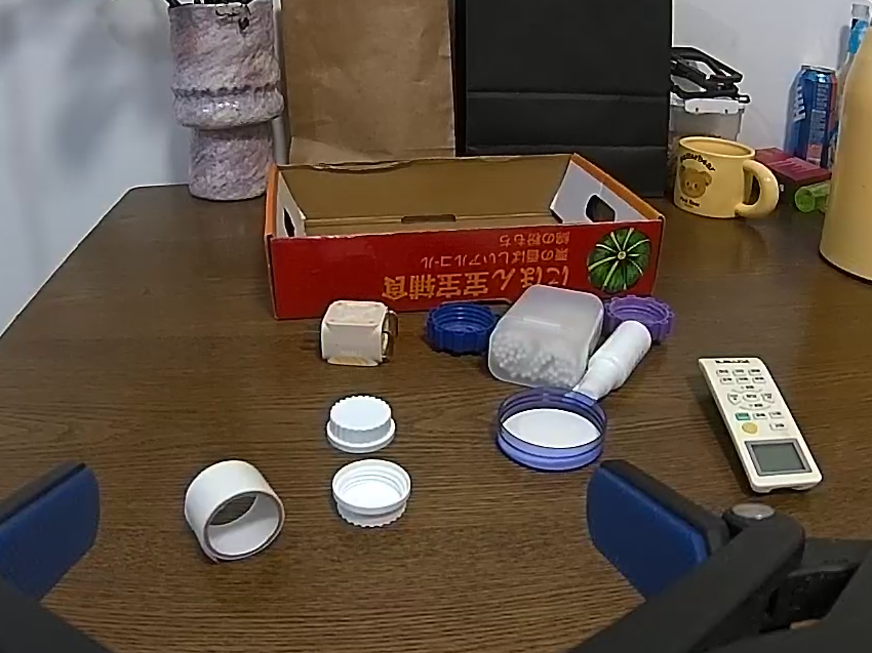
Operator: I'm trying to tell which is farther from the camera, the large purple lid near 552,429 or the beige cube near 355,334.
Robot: beige cube
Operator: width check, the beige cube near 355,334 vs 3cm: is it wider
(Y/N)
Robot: Y
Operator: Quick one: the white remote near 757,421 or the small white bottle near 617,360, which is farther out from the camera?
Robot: small white bottle
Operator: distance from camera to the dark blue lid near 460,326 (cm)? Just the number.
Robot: 57.1
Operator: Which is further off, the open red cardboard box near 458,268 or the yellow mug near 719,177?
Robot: yellow mug
